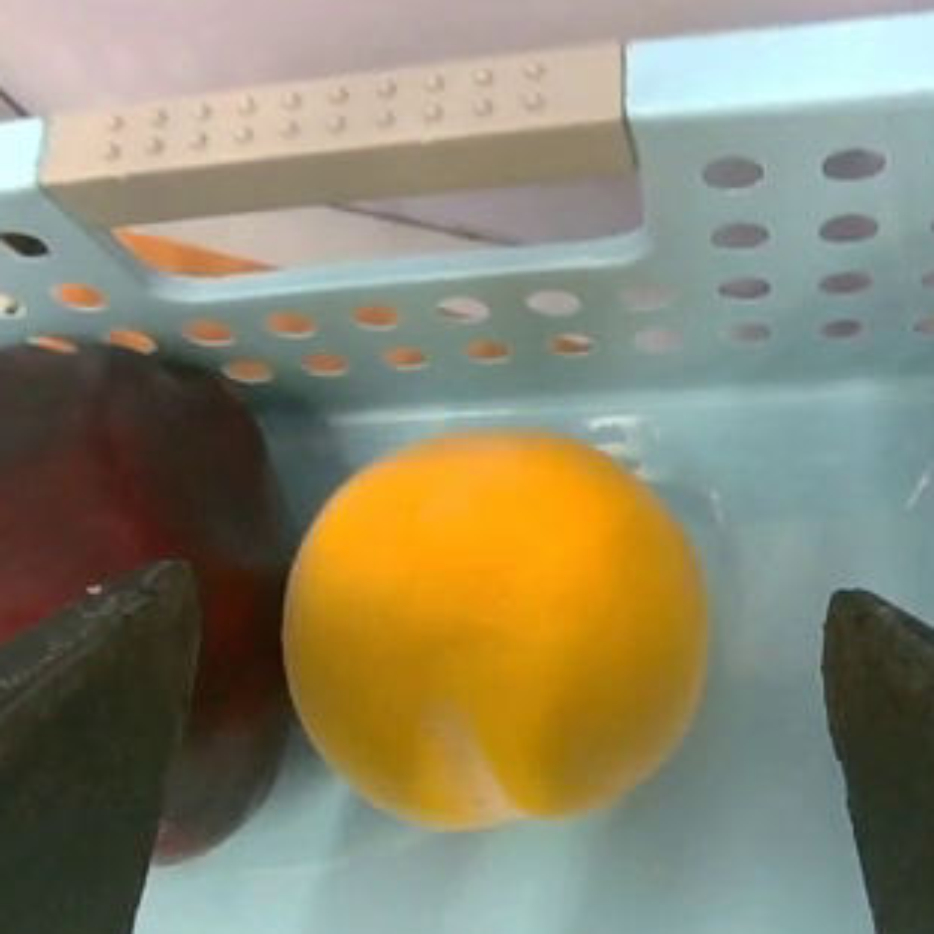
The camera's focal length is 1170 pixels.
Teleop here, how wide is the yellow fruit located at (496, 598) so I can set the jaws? I'd put it at 6.0 cm.
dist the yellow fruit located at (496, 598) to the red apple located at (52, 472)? Looks like 6.5 cm.
